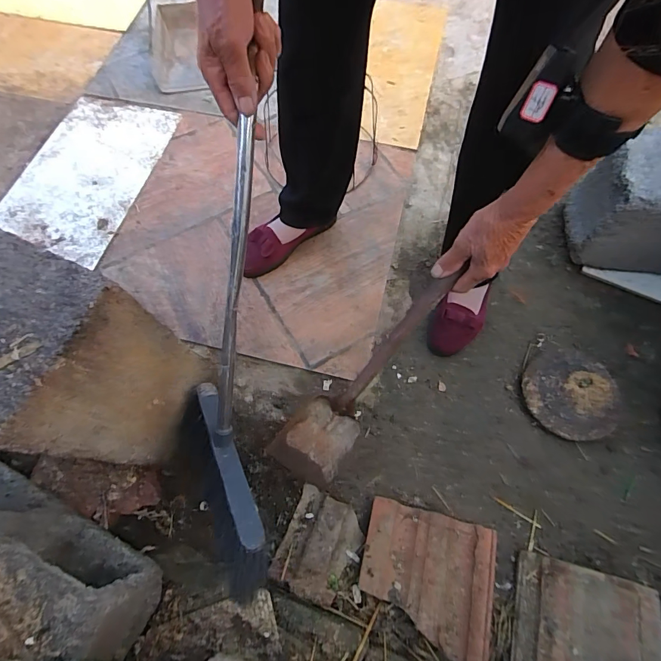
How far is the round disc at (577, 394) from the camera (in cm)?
73.7
